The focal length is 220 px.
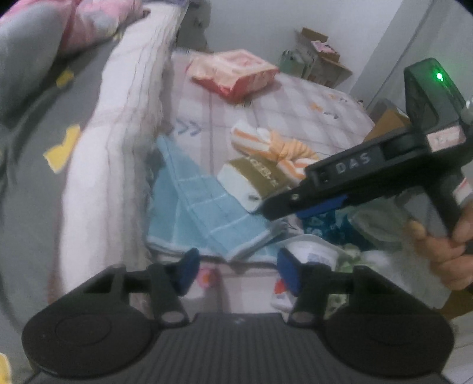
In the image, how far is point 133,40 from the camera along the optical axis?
1.141 ft

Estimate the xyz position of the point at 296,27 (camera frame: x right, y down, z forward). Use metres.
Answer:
(0.478, -1.471, 1.386)

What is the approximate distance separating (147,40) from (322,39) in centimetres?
183.9

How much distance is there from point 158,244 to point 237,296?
0.09 metres

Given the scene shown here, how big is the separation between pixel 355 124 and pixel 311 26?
162.9 centimetres

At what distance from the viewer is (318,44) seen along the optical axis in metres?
1.36

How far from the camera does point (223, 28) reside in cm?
135.3

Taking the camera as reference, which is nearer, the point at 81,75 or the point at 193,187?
the point at 193,187

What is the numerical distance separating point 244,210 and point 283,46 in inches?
75.61

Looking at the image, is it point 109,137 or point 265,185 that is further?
point 265,185

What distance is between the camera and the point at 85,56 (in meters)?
0.29

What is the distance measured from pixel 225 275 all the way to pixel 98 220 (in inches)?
4.85

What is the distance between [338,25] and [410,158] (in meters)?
2.07

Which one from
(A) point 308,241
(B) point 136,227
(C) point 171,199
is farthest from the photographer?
(C) point 171,199

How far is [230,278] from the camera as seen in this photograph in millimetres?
199

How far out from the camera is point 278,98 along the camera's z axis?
0.42 metres

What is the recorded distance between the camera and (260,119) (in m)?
0.36

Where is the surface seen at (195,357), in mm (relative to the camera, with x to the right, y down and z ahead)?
(-11, 38, 44)

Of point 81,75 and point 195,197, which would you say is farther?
point 81,75

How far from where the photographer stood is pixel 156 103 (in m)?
0.24

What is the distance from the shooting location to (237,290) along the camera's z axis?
19.5 cm

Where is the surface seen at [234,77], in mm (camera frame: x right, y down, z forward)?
(-8, -210, 330)

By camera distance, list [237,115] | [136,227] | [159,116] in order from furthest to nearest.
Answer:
[237,115], [159,116], [136,227]
